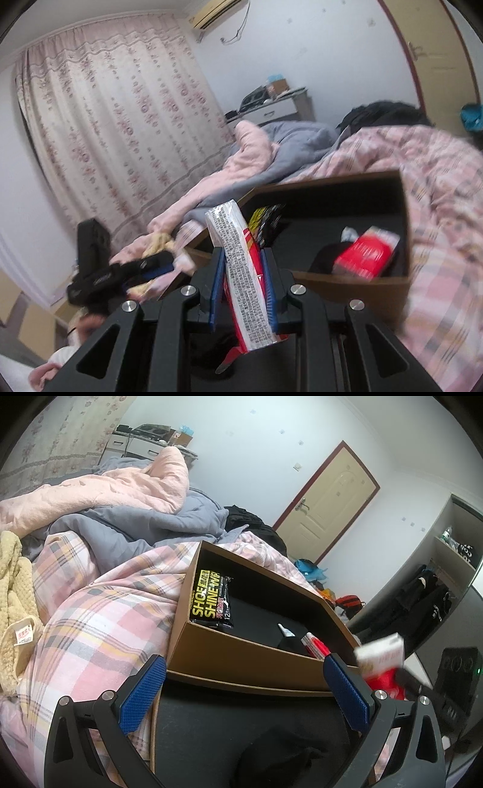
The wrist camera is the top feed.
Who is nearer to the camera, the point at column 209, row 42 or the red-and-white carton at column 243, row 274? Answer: red-and-white carton at column 243, row 274
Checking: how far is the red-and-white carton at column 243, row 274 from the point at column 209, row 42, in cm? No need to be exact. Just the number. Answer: 280
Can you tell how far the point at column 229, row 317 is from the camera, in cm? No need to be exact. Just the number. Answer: 23
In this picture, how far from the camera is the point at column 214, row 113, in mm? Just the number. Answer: 2054
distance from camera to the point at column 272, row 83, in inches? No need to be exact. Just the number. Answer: 69
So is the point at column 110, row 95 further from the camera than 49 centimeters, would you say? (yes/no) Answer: yes
